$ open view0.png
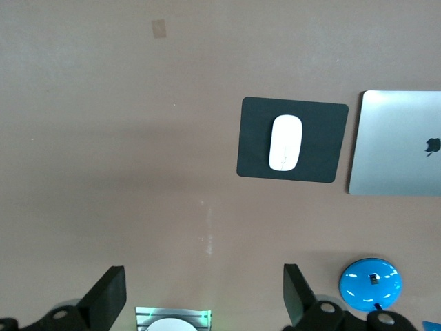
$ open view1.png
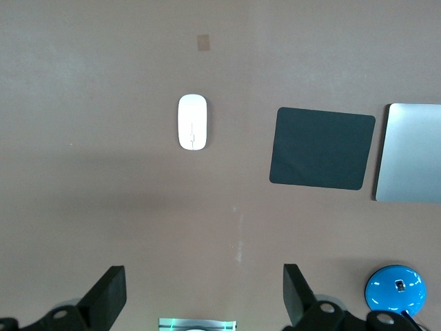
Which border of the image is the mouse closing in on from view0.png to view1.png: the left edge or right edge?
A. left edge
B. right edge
A. left edge
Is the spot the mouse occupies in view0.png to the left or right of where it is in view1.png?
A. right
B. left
A. right
